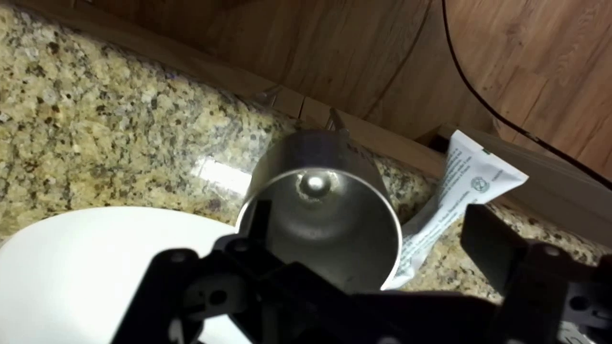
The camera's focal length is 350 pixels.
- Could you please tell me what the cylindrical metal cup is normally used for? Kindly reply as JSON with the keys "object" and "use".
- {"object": "metal cup", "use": "holding drinks"}
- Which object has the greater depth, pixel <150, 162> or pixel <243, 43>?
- pixel <243, 43>
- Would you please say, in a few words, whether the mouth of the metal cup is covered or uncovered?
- Uncovered
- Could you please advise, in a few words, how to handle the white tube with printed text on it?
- Grip gently, without squeezing hard
